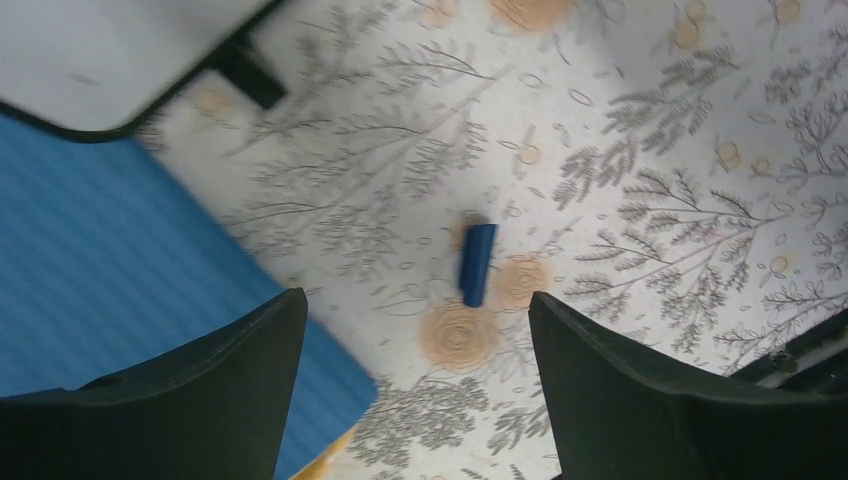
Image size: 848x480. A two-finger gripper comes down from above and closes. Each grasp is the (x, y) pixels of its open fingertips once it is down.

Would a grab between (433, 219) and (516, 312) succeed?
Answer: No

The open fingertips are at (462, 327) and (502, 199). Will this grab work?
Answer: Yes

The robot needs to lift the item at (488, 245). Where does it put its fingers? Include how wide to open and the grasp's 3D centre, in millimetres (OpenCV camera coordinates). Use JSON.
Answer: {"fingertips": [[412, 284], [539, 251]], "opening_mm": 65, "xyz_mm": [25, 12, 215]}

